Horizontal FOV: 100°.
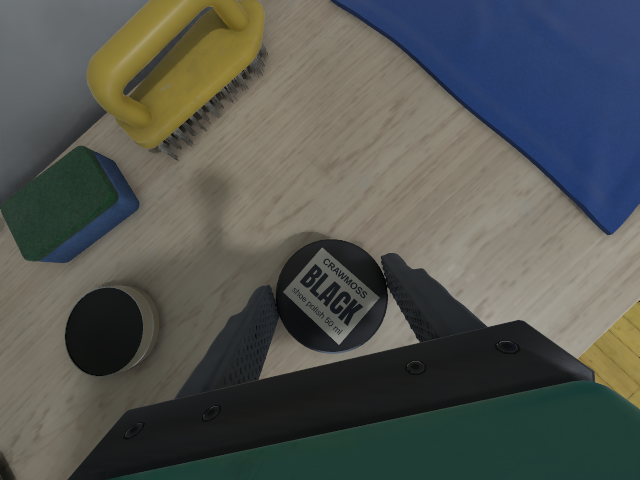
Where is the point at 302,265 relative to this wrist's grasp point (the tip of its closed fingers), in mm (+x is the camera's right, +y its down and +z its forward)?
(-18, -14, -1)

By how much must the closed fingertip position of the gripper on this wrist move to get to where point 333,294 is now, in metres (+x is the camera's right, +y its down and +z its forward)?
(0.003, 0.004, -0.006)

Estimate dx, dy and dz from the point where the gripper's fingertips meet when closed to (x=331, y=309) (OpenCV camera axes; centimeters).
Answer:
(0.2, 1.4, -0.8)

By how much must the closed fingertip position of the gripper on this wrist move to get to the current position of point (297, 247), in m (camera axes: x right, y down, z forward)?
(-0.026, -0.025, 0.050)

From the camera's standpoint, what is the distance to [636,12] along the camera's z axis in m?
0.225

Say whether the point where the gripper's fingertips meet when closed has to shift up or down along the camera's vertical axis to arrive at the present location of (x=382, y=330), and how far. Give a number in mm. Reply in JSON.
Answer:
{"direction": "down", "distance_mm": 41}

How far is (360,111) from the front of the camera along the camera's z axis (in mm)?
245

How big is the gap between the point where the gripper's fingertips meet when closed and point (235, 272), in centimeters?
9.7

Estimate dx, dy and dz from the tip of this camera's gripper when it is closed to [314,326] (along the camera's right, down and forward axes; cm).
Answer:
(-1.0, 2.5, -0.8)

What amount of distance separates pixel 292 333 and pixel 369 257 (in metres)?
0.071

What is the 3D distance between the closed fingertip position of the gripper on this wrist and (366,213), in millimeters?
80

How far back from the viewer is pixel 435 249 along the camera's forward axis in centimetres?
22.0

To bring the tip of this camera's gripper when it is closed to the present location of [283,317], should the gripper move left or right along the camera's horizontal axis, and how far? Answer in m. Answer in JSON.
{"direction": "left", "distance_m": 0.030}

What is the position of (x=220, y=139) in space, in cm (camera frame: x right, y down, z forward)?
(-9.5, -9.6, 25.7)

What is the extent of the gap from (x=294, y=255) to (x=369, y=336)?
7.2 centimetres

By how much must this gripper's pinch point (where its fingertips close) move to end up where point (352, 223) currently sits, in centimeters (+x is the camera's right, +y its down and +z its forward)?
(2.2, -4.6, 4.8)

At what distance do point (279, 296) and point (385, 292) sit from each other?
0.070m

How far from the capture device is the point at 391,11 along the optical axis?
25.2cm

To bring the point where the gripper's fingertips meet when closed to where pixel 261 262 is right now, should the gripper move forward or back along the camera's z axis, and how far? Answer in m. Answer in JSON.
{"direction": "forward", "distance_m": 0.052}

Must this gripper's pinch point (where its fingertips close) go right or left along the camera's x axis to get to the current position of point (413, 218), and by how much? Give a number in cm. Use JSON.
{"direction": "right", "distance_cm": 7.3}
